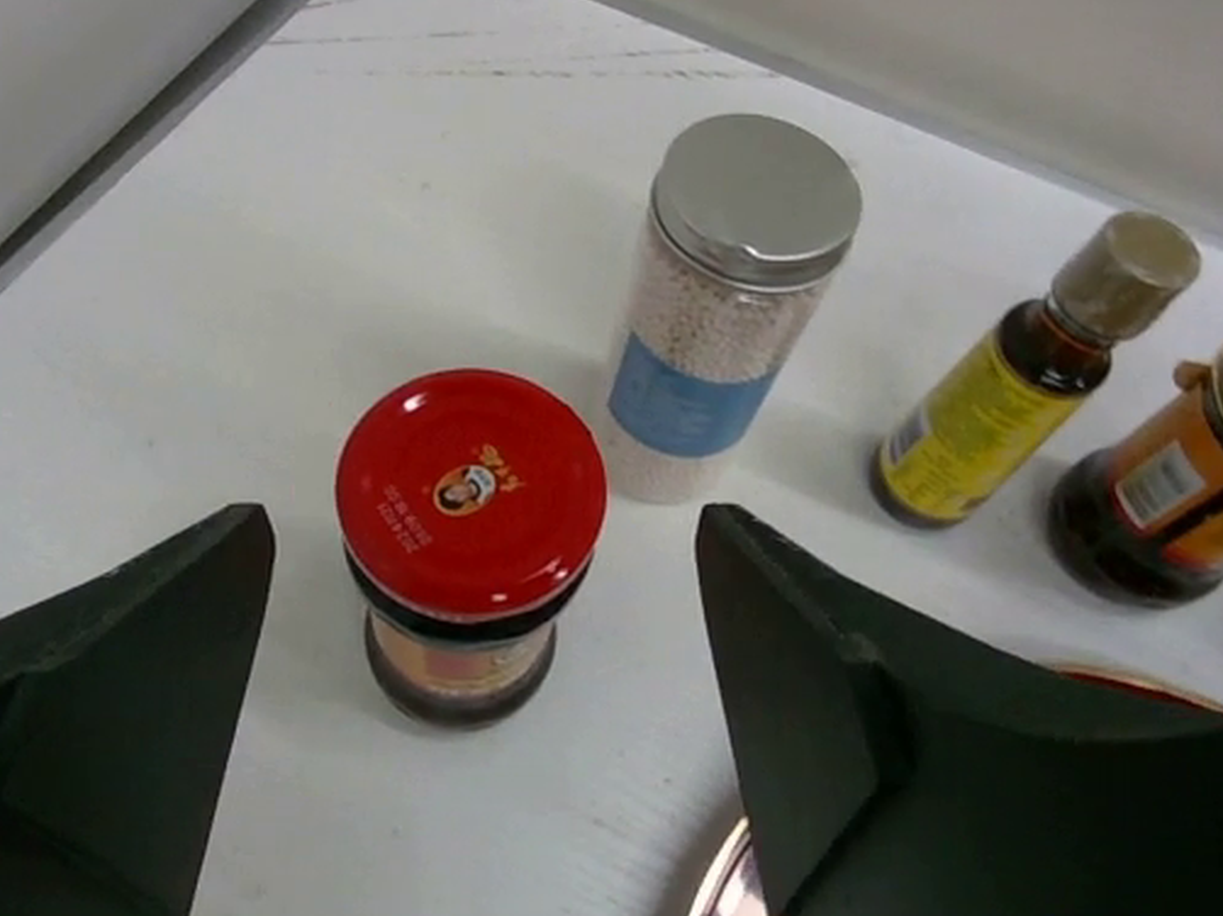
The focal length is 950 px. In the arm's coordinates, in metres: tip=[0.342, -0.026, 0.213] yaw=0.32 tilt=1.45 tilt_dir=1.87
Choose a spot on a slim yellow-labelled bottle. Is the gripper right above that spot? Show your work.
Slim yellow-labelled bottle: at (1041, 364)
Spot straight below the gripper: (433, 789)
Gap right in the picture ≈ 0.183 m
Gap up in the picture ≈ 0.107 m
Picture right, in the arm's axes = (cos(yaw), sin(yaw)) = (cos(0.32), sin(0.32)) = (0.949, 0.315)
Picture up, in the arm's axes = (-sin(yaw), cos(yaw)) = (-0.315, 0.949)
Move = gap right * picture right + gap up * picture up = 0.183 * (0.949, 0.315) + 0.107 * (-0.315, 0.949) = (0.140, 0.159) m
Goal = tip + move = (0.342, -0.026) + (0.140, 0.159) = (0.482, 0.133) m
Distance to move = sqrt(0.140^2 + 0.159^2) = 0.212 m
Lined up (within 0.02 m)? 0.212 >= 0.02, so no
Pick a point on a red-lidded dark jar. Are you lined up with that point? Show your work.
Red-lidded dark jar: at (471, 473)
Spot straight below the gripper: (433, 789)
Gap right in the picture ≈ 0.003 m
Gap up in the picture ≈ 0.047 m
Picture right, in the arm's axes = (cos(yaw), sin(yaw)) = (cos(0.32), sin(0.32)) = (0.949, 0.315)
Picture up, in the arm's axes = (-sin(yaw), cos(yaw)) = (-0.315, 0.949)
Move = gap right * picture right + gap up * picture up = 0.003 * (0.949, 0.315) + 0.047 * (-0.315, 0.949) = (-0.012, 0.046) m
Goal = tip + move = (0.342, -0.026) + (-0.012, 0.046) = (0.330, 0.020) m
Distance to move = sqrt((-0.012)^2 + 0.046^2) = 0.048 m
Lined up (within 0.02 m)? 0.048 >= 0.02, so no
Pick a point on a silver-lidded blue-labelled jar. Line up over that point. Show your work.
Silver-lidded blue-labelled jar: at (754, 210)
Spot straight below the gripper: (433, 789)
Gap right in the picture ≈ 0.078 m
Gap up in the picture ≈ 0.123 m
Picture right, in the arm's axes = (cos(yaw), sin(yaw)) = (cos(0.32), sin(0.32)) = (0.949, 0.315)
Picture up, in the arm's axes = (-sin(yaw), cos(yaw)) = (-0.315, 0.949)
Move = gap right * picture right + gap up * picture up = 0.078 * (0.949, 0.315) + 0.123 * (-0.315, 0.949) = (0.035, 0.141) m
Goal = tip + move = (0.342, -0.026) + (0.035, 0.141) = (0.377, 0.115) m
Distance to move = sqrt(0.035^2 + 0.141^2) = 0.145 m
Lined up before moving (within 0.02 m)? 0.145 >= 0.02, so no
